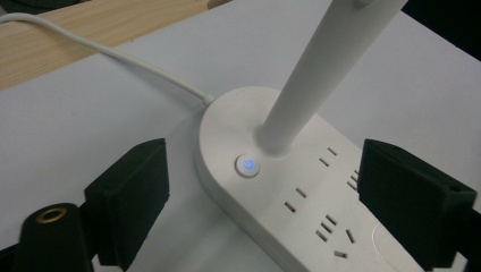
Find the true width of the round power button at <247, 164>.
About 1.6 centimetres.

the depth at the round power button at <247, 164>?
About 15.6 centimetres.

